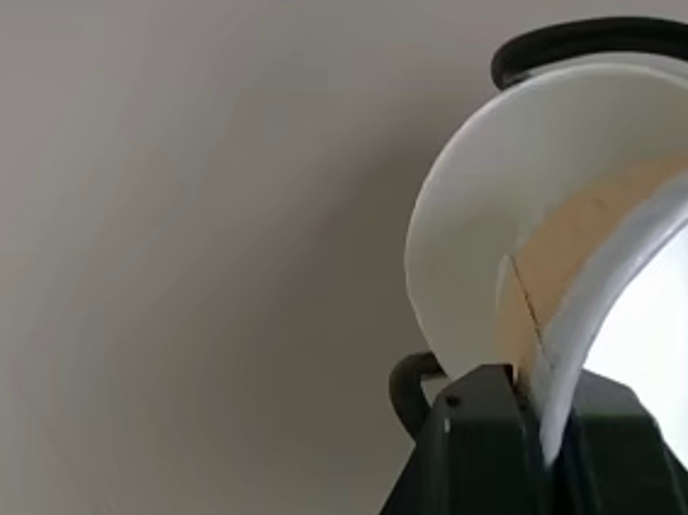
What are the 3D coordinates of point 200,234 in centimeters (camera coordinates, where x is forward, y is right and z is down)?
(34.1, -4.9, -0.8)

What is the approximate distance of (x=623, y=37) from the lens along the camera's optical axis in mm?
170

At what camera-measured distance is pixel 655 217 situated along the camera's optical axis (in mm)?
78

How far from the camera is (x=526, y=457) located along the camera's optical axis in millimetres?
70

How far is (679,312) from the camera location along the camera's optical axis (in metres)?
0.159

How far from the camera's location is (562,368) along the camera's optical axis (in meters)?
0.075

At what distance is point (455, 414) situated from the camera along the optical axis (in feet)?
0.241

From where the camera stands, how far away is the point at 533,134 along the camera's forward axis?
0.183 metres

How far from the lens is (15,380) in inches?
14.82

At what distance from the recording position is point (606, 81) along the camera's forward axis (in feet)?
0.570
